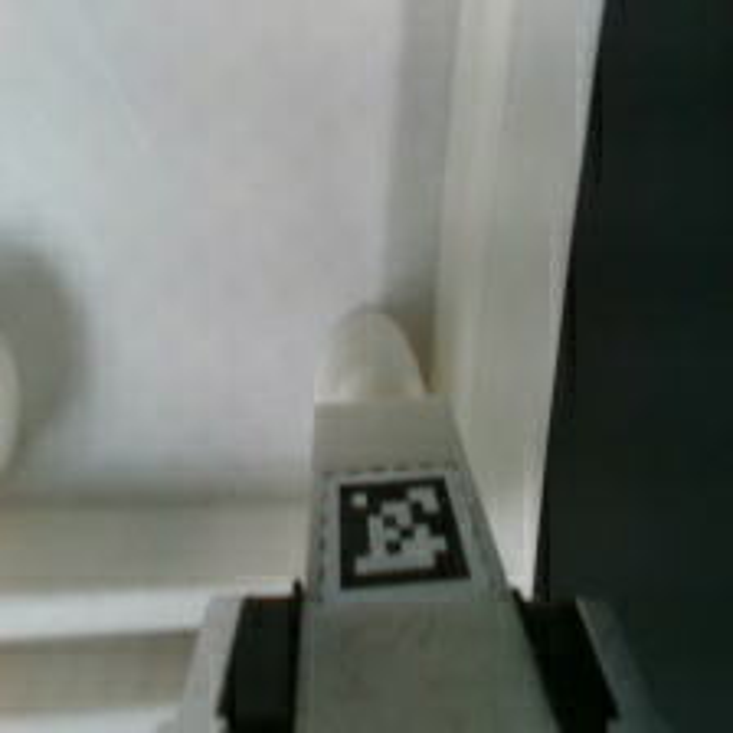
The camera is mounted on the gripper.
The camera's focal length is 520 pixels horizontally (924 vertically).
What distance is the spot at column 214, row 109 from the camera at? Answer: 13.7 cm
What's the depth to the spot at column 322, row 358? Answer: 15.3 cm
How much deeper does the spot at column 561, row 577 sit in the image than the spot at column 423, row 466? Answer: 9.1 cm
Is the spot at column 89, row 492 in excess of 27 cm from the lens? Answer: Nope
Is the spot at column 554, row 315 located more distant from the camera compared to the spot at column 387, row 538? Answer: Yep
